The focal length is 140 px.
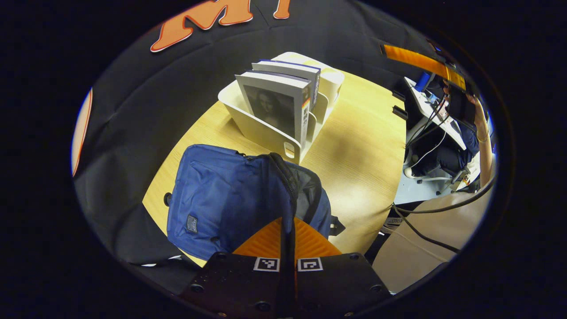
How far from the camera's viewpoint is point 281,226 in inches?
4.53

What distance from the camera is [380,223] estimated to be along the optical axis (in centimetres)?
32.6

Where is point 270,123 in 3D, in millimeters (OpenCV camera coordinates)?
(-33, -117, 357)

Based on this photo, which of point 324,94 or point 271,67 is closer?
point 271,67

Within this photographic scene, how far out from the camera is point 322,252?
76mm

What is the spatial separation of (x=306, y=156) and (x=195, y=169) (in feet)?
1.035

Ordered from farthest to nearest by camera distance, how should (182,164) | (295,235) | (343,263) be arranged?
1. (182,164)
2. (295,235)
3. (343,263)

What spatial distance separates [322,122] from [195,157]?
1.328 feet

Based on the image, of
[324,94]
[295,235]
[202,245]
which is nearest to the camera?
[295,235]

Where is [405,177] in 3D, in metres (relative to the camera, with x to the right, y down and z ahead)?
(1.236, 0.164, 1.041)

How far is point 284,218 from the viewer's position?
12.8 cm

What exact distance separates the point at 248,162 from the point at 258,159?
25mm

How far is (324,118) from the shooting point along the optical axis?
46.6 centimetres

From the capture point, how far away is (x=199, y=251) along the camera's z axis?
0.750 ft

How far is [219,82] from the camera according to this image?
0.445 m

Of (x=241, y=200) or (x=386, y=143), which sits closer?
(x=241, y=200)

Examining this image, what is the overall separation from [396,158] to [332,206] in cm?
32.7

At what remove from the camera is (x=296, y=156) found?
0.345 meters

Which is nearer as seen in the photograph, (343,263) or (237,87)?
(343,263)

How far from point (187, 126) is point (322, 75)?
54.8 centimetres

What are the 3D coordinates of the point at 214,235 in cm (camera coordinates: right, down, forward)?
(-15.9, 19.1, 25.8)

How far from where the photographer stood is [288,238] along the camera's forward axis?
9.9 centimetres

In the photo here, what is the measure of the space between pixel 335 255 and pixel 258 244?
0.055 metres
